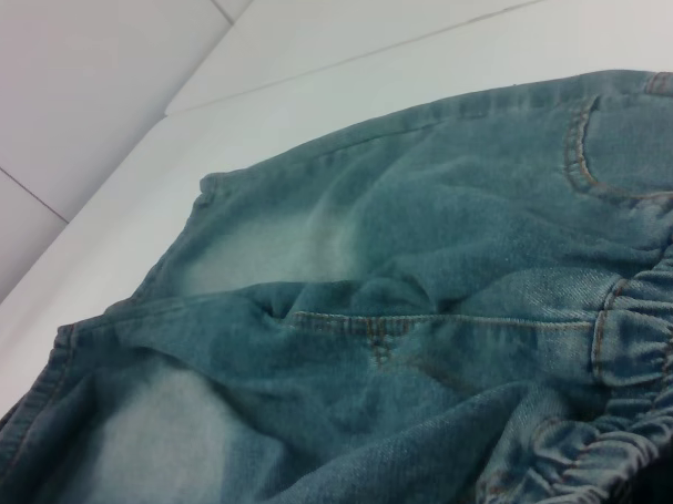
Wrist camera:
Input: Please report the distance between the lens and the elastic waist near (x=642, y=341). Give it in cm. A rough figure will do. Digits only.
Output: 22
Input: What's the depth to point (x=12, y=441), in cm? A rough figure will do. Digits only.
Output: 43
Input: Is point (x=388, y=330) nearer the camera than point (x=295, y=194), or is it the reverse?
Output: point (x=388, y=330)
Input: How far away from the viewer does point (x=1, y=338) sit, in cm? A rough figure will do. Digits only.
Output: 74
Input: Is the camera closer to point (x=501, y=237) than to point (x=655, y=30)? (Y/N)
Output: Y
